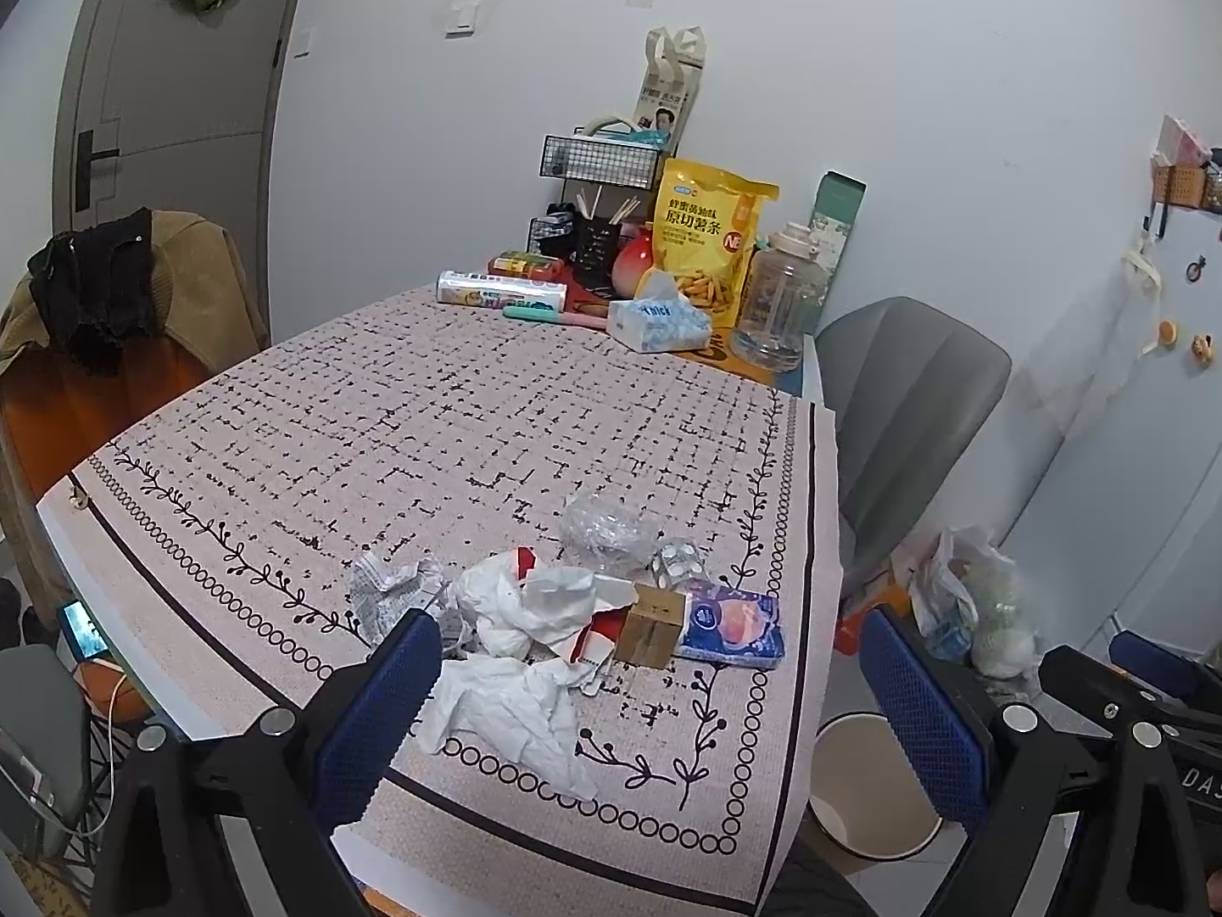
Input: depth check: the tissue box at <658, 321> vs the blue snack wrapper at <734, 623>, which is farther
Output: The tissue box.
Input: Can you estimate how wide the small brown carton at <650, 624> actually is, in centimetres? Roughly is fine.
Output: 3 cm.
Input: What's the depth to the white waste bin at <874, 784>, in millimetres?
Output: 687 mm.
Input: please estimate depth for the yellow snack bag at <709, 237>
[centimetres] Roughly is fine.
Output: 84 cm.
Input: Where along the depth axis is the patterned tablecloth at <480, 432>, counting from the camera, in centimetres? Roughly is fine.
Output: 48 cm.
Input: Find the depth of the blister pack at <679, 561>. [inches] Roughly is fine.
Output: 14 in.
